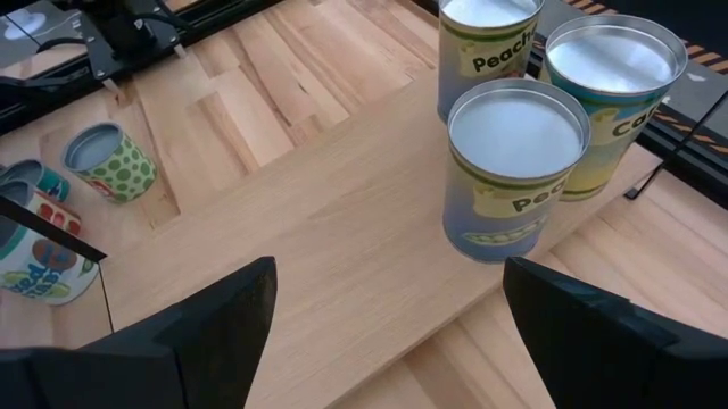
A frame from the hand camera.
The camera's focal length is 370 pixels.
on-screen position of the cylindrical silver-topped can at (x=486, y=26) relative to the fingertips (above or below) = Above.
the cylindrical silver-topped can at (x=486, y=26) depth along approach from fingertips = 0.16 metres.
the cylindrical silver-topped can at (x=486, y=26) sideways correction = Right by 0.07 metres.
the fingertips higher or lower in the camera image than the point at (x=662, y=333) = Higher.
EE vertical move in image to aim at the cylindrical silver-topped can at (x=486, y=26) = Up.
